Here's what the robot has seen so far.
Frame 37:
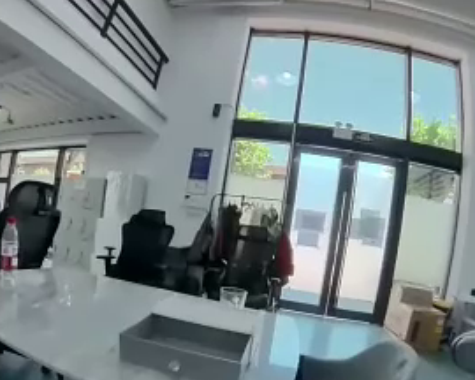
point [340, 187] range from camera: 3.7 m.
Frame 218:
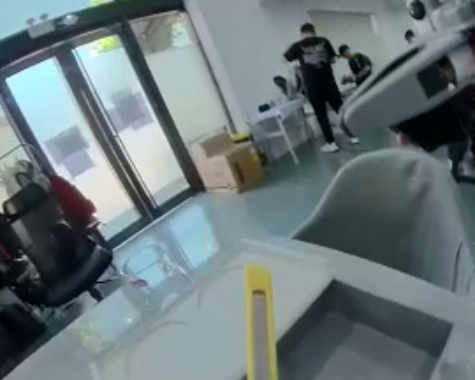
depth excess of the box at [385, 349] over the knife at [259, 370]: 0.1 m.
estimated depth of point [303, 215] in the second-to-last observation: 3.7 m.
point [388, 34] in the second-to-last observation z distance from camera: 3.8 m.
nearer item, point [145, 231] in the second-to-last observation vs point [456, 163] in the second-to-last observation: Point [145, 231] in the second-to-last observation.
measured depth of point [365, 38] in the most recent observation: 4.5 m.
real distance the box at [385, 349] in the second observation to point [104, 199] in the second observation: 3.4 m.
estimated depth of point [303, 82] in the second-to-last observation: 4.2 m.
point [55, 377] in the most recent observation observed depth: 0.3 m.
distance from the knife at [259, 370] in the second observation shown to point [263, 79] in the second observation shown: 4.4 m.
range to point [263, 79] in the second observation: 4.1 m.
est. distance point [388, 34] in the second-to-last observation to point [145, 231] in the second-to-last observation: 4.6 m.
